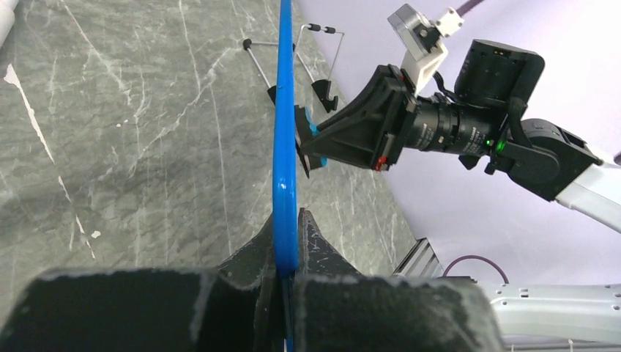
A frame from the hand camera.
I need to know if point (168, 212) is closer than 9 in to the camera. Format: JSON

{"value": false}

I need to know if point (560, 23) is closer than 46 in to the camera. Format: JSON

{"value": true}

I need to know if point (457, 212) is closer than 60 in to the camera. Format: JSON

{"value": true}

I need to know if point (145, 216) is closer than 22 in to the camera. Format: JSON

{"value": true}

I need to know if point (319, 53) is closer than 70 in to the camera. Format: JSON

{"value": true}

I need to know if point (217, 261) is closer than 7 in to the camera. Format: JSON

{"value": false}

